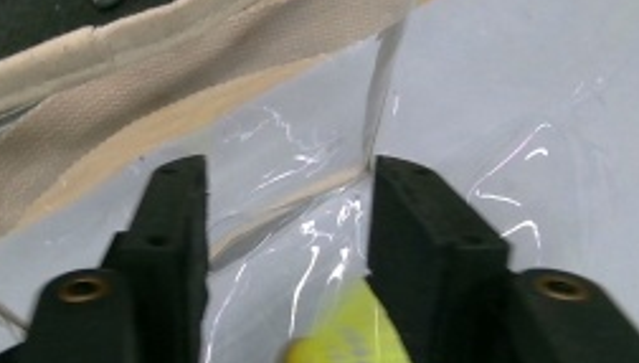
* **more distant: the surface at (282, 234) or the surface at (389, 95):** The surface at (389, 95).
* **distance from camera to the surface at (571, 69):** 37.6 cm.
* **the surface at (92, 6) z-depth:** 133.6 cm.
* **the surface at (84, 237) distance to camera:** 32.7 cm.
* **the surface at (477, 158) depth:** 34.5 cm.
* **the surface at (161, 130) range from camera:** 36.5 cm.
